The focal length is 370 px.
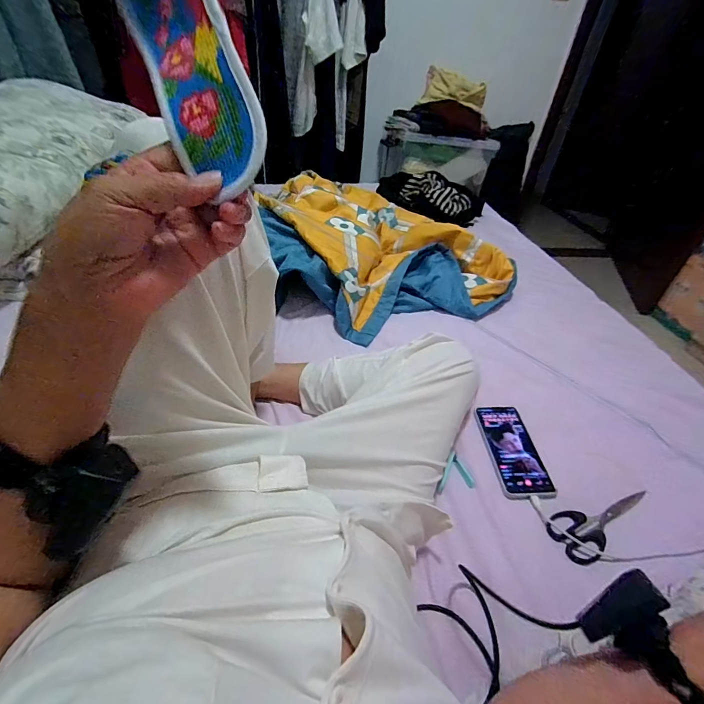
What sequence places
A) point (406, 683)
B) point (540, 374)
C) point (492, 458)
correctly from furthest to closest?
point (540, 374)
point (492, 458)
point (406, 683)

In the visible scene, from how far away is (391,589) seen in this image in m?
0.29

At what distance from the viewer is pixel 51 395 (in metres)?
0.22

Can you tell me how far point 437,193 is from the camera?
1.29 metres

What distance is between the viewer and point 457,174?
1.79 m

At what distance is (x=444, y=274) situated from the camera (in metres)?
0.90

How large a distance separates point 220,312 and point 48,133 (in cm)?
83.0

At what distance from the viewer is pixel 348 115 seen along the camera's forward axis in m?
1.63

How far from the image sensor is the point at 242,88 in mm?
206

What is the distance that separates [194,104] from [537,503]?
0.60 m

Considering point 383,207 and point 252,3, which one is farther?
point 252,3

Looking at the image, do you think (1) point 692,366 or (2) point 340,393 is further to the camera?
(1) point 692,366

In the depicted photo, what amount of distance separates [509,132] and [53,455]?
2.54 metres

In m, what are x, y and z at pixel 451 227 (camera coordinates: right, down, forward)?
(0.255, -0.318, 0.949)

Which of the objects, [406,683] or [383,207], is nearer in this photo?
[406,683]

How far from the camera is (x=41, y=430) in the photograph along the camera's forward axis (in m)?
0.22

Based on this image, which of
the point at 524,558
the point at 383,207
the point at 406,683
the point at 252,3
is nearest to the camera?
the point at 406,683

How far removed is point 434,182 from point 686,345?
5.618ft

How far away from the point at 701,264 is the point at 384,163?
5.502 feet

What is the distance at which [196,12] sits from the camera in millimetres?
219

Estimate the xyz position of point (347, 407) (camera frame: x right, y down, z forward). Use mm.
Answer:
(-5, 69, 457)

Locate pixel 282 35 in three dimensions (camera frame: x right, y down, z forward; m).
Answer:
(-0.274, -1.250, 1.464)

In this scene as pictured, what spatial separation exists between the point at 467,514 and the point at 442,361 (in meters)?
0.22
